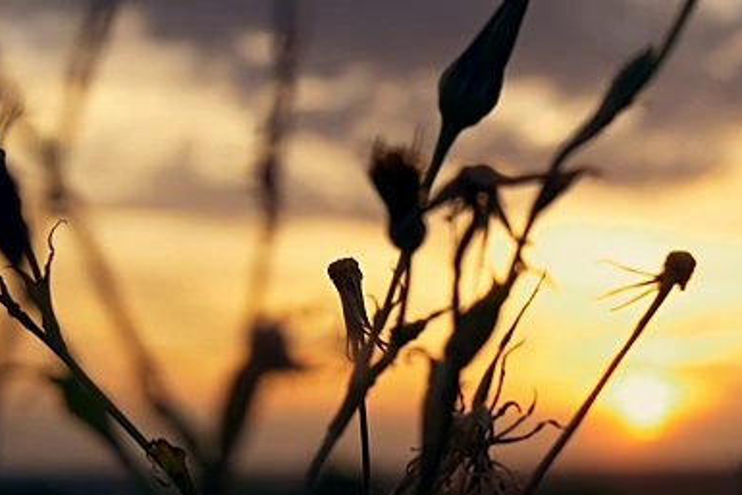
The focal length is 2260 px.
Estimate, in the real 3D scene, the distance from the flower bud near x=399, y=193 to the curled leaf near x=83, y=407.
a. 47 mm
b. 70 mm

b

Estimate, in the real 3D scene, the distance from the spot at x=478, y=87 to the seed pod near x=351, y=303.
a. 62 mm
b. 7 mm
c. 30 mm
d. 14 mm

a

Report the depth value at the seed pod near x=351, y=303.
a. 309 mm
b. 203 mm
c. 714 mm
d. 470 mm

d

